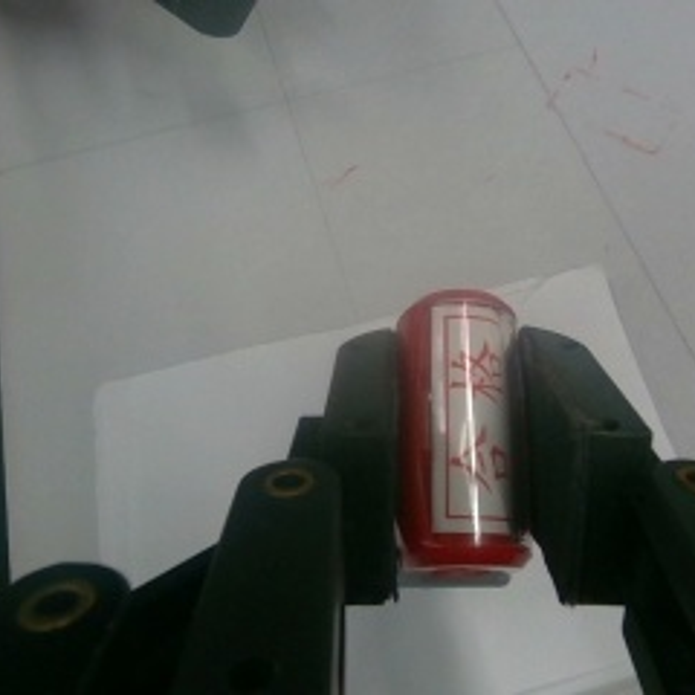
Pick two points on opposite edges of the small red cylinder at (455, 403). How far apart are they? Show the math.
Real span ≈ 4.6 cm
Edges: (449, 290), (466, 574)
Span in pixels = √((466 − 449)² + (574 − 290)²) = 285 px
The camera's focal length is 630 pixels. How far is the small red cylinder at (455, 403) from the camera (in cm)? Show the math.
Depth = focal length × real span / span in pixels = 630 × 4.6 / 285 = 10.2 cm
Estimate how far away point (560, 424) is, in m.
0.082
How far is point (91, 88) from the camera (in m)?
0.233
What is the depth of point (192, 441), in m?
0.175
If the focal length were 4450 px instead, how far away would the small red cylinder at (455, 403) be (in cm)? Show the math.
Depth = focal length × real span / span in pixels = 4450 × 4.6 / 285 = 71.8 cm
